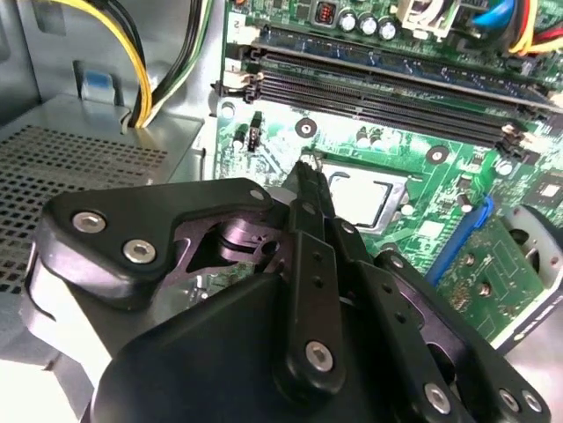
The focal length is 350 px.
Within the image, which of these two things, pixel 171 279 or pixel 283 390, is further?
pixel 171 279

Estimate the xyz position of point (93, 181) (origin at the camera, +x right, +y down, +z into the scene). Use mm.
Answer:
(-78, -12, 145)

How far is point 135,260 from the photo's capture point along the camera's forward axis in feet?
0.221

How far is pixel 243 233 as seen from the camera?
0.362 ft

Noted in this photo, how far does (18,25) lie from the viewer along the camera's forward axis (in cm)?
18.0

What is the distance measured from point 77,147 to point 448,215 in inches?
8.34

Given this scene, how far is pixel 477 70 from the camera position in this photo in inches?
6.51

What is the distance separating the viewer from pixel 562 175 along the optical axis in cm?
19.4

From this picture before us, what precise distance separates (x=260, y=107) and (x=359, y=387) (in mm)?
151

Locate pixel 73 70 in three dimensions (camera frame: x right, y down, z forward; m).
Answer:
(-0.116, -0.078, 0.193)

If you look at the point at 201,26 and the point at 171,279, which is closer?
the point at 171,279

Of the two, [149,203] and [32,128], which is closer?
[149,203]

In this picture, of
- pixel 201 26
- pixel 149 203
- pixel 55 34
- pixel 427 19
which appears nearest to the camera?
pixel 149 203

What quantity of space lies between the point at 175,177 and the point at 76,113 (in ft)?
0.242

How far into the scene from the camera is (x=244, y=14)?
160 millimetres

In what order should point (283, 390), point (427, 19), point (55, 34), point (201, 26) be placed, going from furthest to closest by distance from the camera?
point (55, 34) → point (201, 26) → point (427, 19) → point (283, 390)

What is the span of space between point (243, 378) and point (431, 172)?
0.581 feet

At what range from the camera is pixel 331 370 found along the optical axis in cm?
6.2

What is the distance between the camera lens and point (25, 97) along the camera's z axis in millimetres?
196

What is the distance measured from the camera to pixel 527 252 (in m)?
0.170

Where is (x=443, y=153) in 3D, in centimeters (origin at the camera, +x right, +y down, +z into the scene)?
(9.1, -3.1, 19.3)

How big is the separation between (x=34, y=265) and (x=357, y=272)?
0.079 meters

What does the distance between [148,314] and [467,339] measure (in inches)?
3.26
